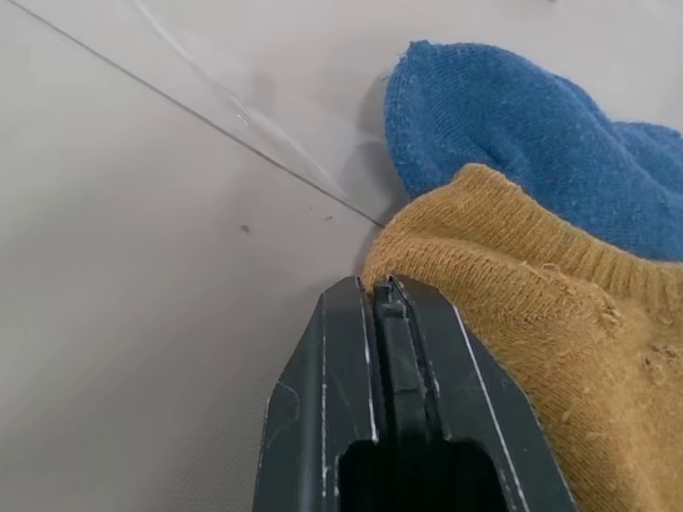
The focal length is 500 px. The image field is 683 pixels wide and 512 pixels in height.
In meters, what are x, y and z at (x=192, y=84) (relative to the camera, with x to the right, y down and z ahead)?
(-0.042, -0.048, 0.136)

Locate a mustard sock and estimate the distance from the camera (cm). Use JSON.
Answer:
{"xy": [554, 383], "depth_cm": 8.8}

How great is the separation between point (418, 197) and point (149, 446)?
0.238 ft

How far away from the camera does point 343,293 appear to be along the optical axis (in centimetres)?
8.8

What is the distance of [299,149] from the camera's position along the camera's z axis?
136 mm

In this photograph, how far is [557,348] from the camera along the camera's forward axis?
92mm

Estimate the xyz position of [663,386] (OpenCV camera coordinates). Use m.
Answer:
(0.065, 0.026, 0.102)

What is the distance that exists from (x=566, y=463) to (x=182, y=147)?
0.346ft

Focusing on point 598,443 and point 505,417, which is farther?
point 598,443

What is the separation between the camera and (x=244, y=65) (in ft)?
0.482

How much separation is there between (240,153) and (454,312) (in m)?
0.074

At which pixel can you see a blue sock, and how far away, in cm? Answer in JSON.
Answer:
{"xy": [519, 133], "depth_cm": 13.3}

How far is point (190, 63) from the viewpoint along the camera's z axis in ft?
0.459

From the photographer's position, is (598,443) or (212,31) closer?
(598,443)

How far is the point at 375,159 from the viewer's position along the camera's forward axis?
145mm

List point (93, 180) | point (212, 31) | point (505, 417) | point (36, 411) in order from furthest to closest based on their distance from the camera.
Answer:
point (212, 31) → point (93, 180) → point (36, 411) → point (505, 417)

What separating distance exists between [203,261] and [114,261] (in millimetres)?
18

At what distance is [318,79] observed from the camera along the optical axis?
0.156 metres

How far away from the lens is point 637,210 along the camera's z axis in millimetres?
130
